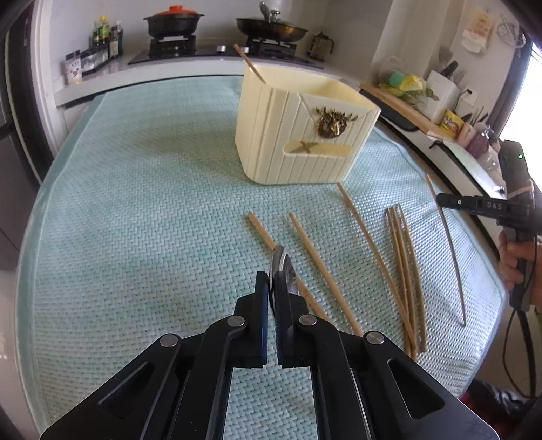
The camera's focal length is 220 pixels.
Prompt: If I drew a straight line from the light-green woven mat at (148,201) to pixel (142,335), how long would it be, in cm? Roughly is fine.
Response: That's roughly 15 cm.

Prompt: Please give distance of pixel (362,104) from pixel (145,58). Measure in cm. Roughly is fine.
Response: About 72 cm apart.

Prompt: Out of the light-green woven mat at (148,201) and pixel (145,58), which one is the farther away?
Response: Pixel (145,58), I'd say.

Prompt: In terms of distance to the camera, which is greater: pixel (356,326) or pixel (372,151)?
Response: Pixel (372,151) is farther.

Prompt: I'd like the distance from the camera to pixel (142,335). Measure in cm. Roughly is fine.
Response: Roughly 14 cm from the viewpoint.

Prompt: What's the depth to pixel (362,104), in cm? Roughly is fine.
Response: Estimated at 26 cm.

